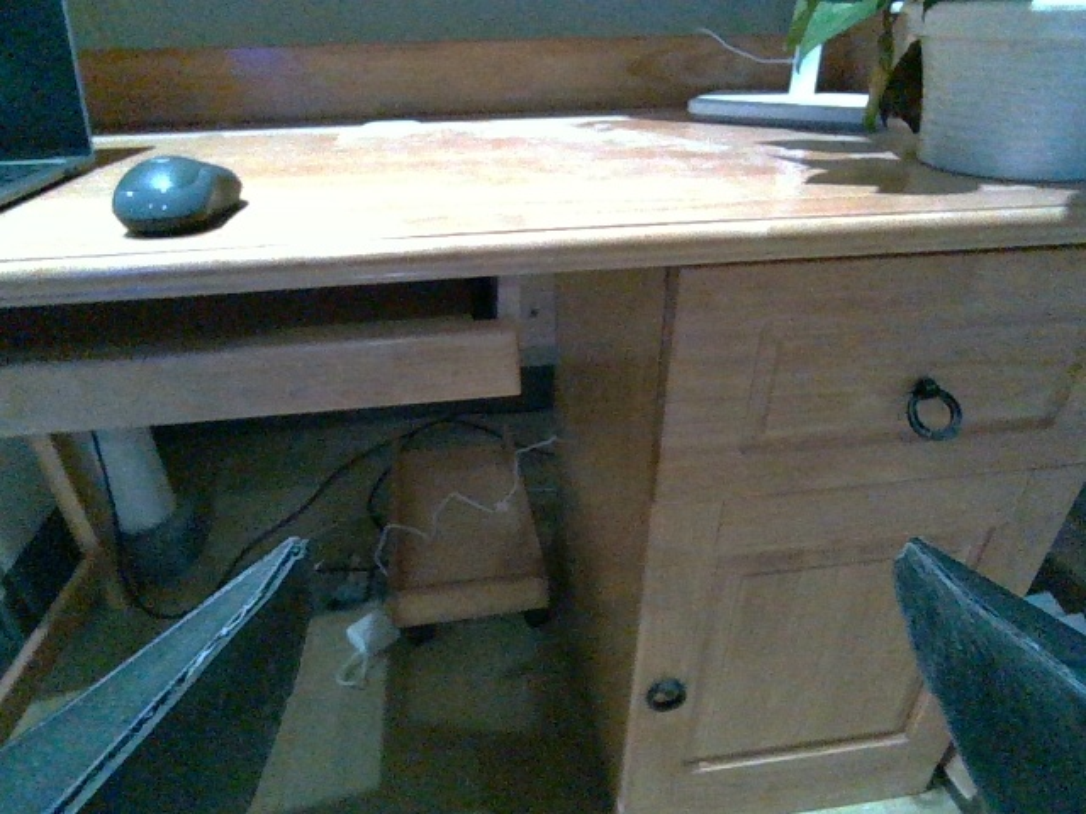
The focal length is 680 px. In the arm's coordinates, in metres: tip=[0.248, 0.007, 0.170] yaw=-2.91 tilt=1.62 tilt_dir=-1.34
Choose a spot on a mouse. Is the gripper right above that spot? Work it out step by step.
Mouse: pixel (167, 195)
Going straight down, the gripper lands at: (594, 760)
Error right in the picture ≈ -0.228 m
Error up in the picture ≈ 0.325 m
Picture right, in the arm's axes = (cos(yaw), sin(yaw)) = (cos(-2.91), sin(-2.91)) = (-0.973, -0.230)
Picture up, in the arm's axes = (-sin(yaw), cos(yaw)) = (0.230, -0.973)
Move = error right · picture right + error up · picture up = -0.228 · (-0.973, -0.230) + 0.325 · (0.230, -0.973) = (0.297, -0.264) m
Goal = tip + move = (0.248, 0.007) + (0.297, -0.264) = (0.545, -0.257) m
Length of the move = √(0.297² + (-0.264)²) = 0.397 m
Lined up (within 0.02 m)? 0.397 ≥ 0.02, so no
